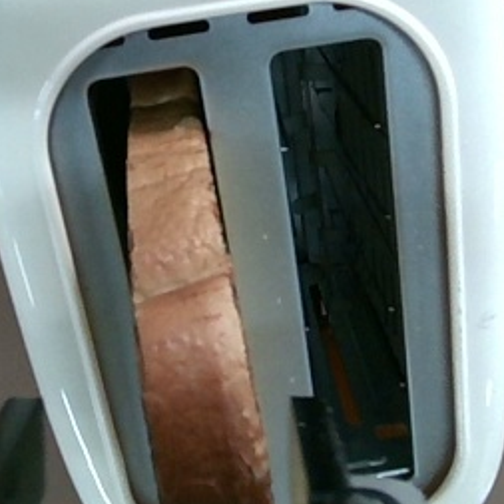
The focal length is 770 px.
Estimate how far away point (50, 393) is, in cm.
19.8
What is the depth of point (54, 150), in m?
0.176
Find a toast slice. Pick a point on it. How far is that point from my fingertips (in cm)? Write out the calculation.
Where the fingertips would meet: at (165, 435), depth ≈ 16.4 cm
Toast slice: at (190, 333), depth ≈ 12.6 cm
Forward = object depth - fingertip depth = 12.6 - 16.4 = -3.8 cm
Right of the fingertips ≈ 0.6 cm
Down from the fingertips ≈ -3.1 cm
Total distance = √(forward² + right² + down²) = √((-3.8)² + 0.6² + (-3.1)²) = 4.9 cm
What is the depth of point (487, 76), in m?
0.172
